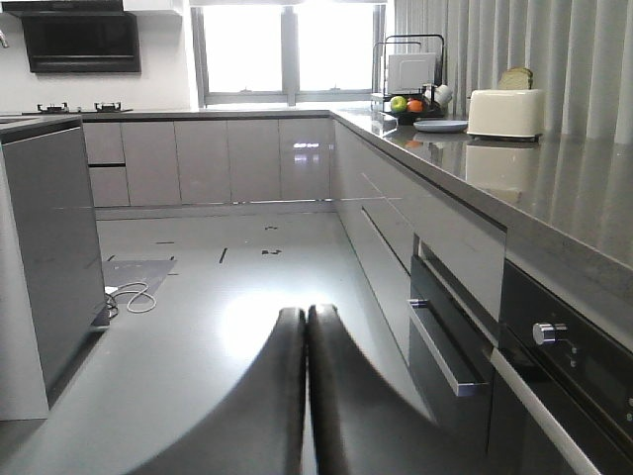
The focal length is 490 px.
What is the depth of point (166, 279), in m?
2.632
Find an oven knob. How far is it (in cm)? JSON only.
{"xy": [546, 333], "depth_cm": 71.4}
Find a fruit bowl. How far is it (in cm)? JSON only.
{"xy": [410, 105], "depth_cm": 224.1}
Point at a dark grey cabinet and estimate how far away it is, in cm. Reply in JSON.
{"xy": [45, 257], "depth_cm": 159.0}
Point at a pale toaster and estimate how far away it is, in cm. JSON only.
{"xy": [504, 111], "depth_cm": 153.3}
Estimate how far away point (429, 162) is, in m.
1.224
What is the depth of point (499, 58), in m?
2.108
